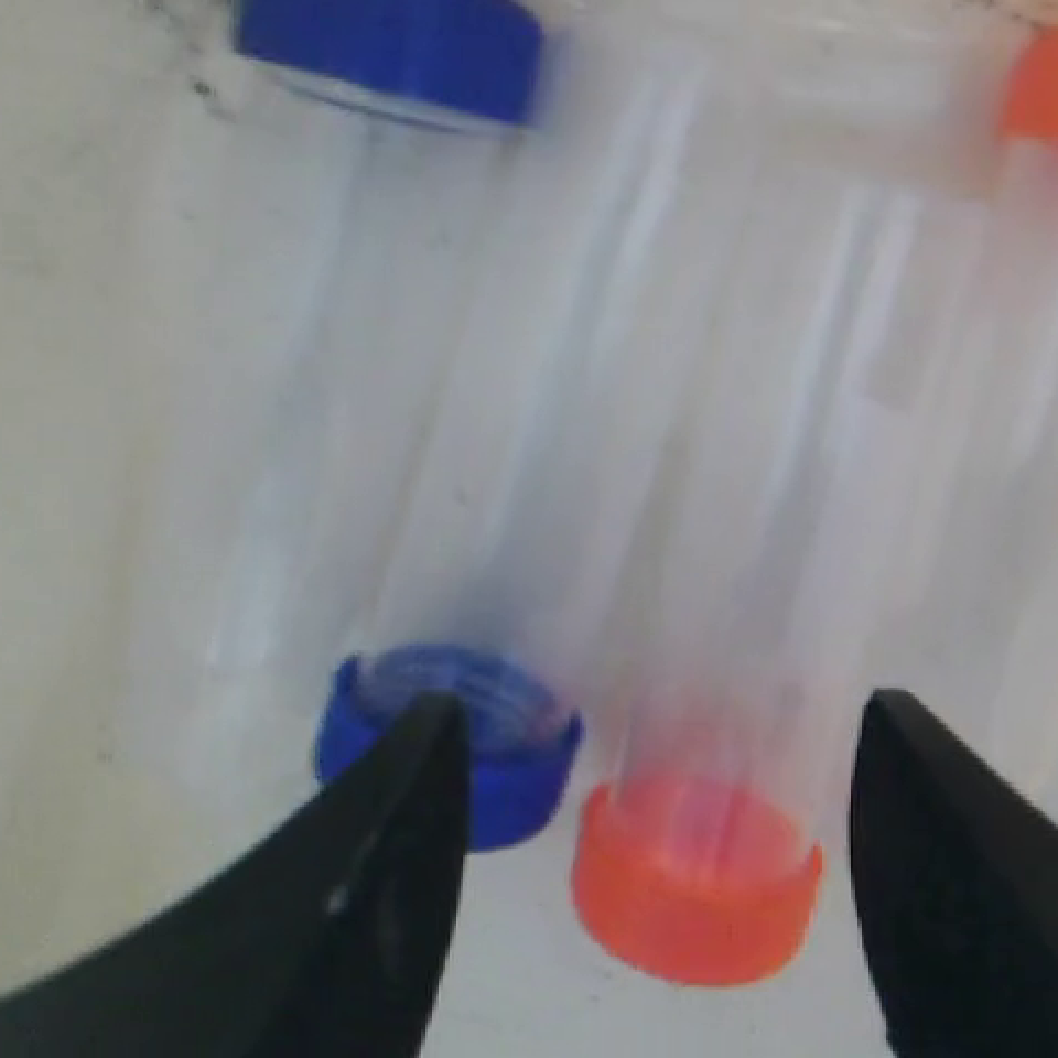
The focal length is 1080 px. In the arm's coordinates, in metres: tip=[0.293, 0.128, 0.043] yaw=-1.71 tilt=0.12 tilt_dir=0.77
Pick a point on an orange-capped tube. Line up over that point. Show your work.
Orange-capped tube: at (693, 880)
Where the gripper would land: (691, 606)
Gap right in the picture ≈ 0.003 m
Gap up in the picture ≈ -0.028 m
Picture right, in the arm's axes = (cos(yaw), sin(yaw)) = (cos(-1.71), sin(-1.71)) = (-0.139, -0.990)
Picture up, in the arm's axes = (-sin(yaw), cos(yaw)) = (0.990, -0.139)
Move = gap right · picture right + gap up · picture up = 0.003 · (-0.139, -0.990) + (-0.028) · (0.990, -0.139) = (-0.028, 0.001) m
New position = tip + move = (0.293, 0.128) + (-0.028, 0.001) = (0.265, 0.129) m
Length of the move = √((-0.028)² + 0.001²) = 0.028 m
Already lined up (within 0.02 m)? 0.028 ≥ 0.02, so no
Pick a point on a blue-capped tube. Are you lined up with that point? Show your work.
Blue-capped tube: at (492, 761)
Where the gripper would land: (691, 606)
Gap right in the picture ≈ -0.024 m
Gap up in the picture ≈ -0.011 m
Picture right, in the arm's axes = (cos(yaw), sin(yaw)) = (cos(-1.71), sin(-1.71)) = (-0.139, -0.990)
Picture up, in the arm's axes = (-sin(yaw), cos(yaw)) = (0.990, -0.139)
Move = gap right · picture right + gap up · picture up = -0.024 · (-0.139, -0.990) + (-0.011) · (0.990, -0.139) = (-0.008, 0.025) m
New position = tip + move = (0.293, 0.128) + (-0.008, 0.025) = (0.285, 0.153) m
Length of the move = √((-0.008)² + 0.025²) = 0.026 m
Lined up (within 0.02 m)? 0.026 ≥ 0.02, so no
